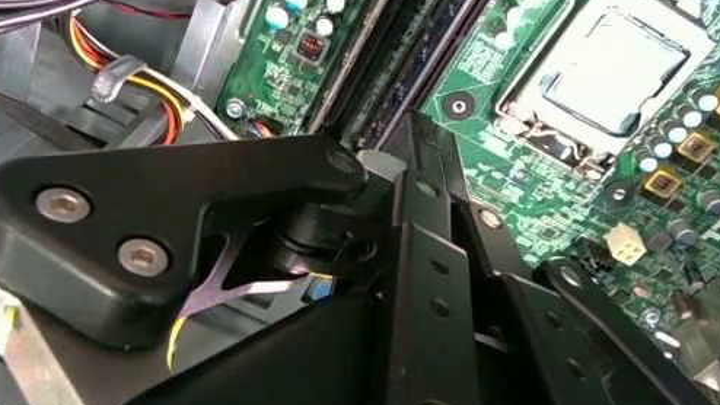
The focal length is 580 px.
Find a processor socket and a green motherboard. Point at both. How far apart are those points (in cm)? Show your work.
Processor socket: pixel (620, 51), depth ≈ 19.5 cm
Green motherboard: pixel (639, 99), depth ≈ 20.3 cm
Difference across the image ≈ 1.8 cm
Depth difference = 20.3 - 19.5 = 0.8 cm
Total distance = √(difference across the image² + depth difference²) = √(1.8² + 0.8²) = 2.0 cm
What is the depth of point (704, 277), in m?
0.25
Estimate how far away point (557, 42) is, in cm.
19.7
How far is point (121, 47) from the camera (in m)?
0.23
